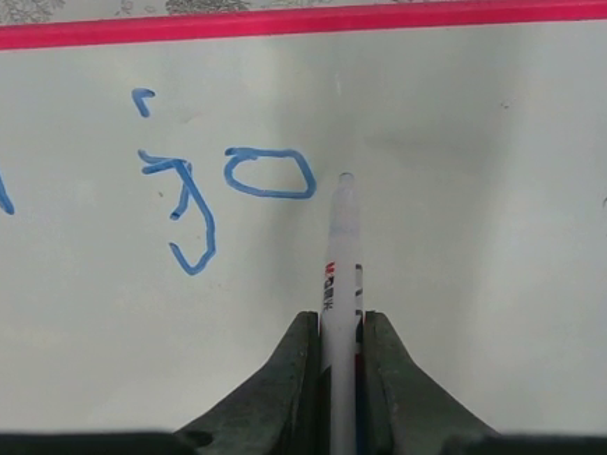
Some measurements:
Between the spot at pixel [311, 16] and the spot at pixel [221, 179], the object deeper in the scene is the spot at pixel [221, 179].
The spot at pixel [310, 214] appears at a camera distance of 213 mm.
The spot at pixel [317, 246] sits 222 mm from the camera.
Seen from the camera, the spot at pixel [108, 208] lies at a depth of 218 mm.
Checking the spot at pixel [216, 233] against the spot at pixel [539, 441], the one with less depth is the spot at pixel [539, 441].
